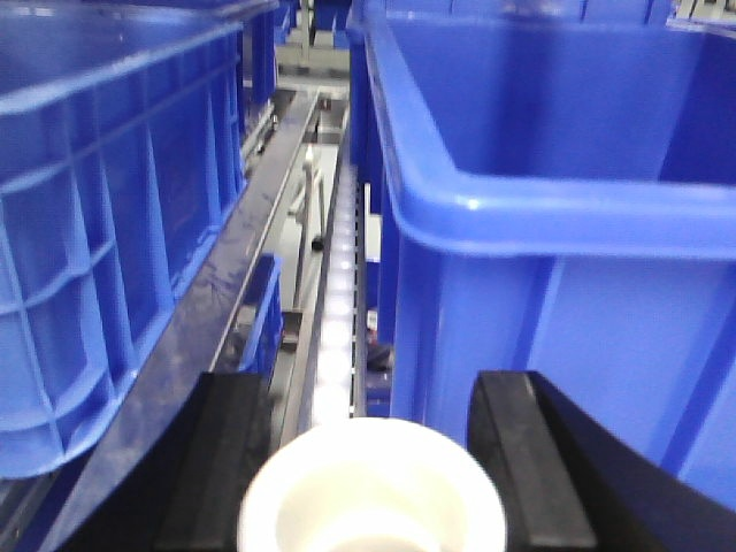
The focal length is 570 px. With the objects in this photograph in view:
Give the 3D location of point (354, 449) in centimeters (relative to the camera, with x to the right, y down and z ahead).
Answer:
(-0.2, 2.9, 8.7)

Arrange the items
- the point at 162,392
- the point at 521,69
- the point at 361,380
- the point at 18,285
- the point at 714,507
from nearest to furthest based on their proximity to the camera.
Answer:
1. the point at 714,507
2. the point at 18,285
3. the point at 162,392
4. the point at 361,380
5. the point at 521,69

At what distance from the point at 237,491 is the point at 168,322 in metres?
0.292

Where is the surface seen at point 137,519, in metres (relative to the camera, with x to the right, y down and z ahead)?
(-0.028, 0.032, 0.071)

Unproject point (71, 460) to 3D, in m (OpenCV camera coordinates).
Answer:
(-0.146, 0.101, 0.283)

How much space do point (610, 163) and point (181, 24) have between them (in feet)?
1.451

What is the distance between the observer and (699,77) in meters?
0.540

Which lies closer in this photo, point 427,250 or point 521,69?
point 427,250

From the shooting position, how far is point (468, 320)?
18.1cm

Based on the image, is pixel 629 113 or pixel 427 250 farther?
pixel 629 113

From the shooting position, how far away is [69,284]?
0.253 m

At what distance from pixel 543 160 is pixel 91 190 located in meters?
0.456

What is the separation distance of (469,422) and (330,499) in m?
0.037

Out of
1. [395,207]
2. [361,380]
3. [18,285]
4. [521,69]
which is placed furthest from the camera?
[521,69]

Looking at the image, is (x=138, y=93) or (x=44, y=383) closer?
(x=44, y=383)

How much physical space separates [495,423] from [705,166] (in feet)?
1.713

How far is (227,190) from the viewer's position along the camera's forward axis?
52.9 cm

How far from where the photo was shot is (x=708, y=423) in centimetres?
19.5

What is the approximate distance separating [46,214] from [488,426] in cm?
20.6

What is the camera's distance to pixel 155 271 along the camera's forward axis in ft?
1.157

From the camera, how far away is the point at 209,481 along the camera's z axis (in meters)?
0.079

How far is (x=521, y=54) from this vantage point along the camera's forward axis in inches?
21.35

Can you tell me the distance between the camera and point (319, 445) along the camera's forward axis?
8.7 cm
